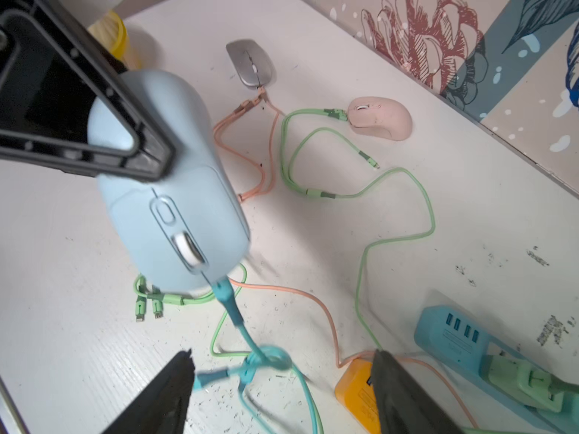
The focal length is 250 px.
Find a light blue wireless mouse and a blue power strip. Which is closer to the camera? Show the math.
Light blue wireless mouse: at (178, 218), depth ≈ 11.2 cm
Blue power strip: at (452, 337), depth ≈ 28.1 cm
Depths: 11.2 < 28.1
Closer to the camera: light blue wireless mouse
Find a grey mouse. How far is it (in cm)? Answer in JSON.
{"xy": [251, 59], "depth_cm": 42.7}
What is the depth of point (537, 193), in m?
0.400
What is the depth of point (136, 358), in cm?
27.7
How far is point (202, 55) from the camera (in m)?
0.457
